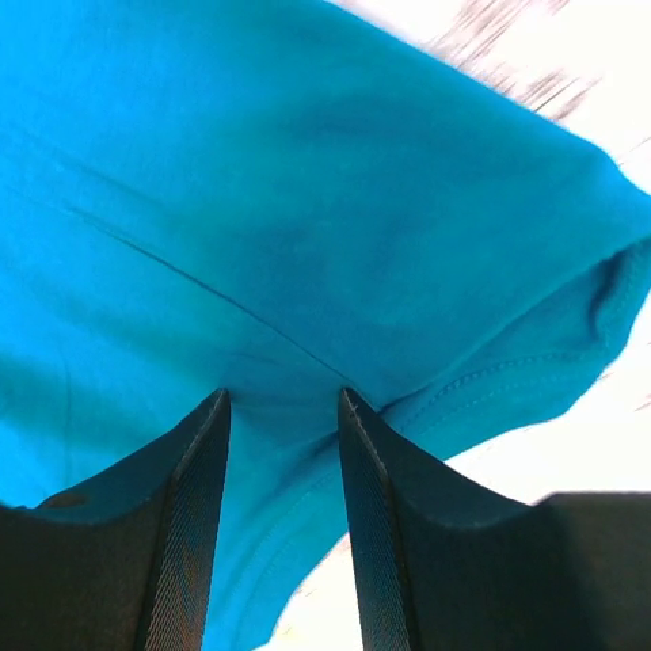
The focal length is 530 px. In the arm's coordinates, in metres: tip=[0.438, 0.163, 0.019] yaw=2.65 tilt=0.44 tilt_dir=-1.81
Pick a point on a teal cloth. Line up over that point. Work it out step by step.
Teal cloth: at (129, 209)
Going straight down, the gripper lands at: (283, 399)
Gap right in the image ≈ -0.040 m
Gap up in the image ≈ 0.051 m
Image right, in the arm's axes = (cos(yaw), sin(yaw)) = (cos(2.65), sin(2.65)) = (-0.882, 0.472)
Image up, in the arm's axes = (-sin(yaw), cos(yaw)) = (-0.472, -0.882)
Move = gap right × image right + gap up × image up = -0.040 × (-0.882, 0.472) + 0.051 × (-0.472, -0.882) = (0.011, -0.064) m
Goal = tip + move = (0.438, 0.163) + (0.011, -0.064) = (0.449, 0.099) m
Length of the move = √(0.011² + (-0.064)²) = 0.065 m
Lined up already (within 0.02 m)? 0.065 ≥ 0.02, so no
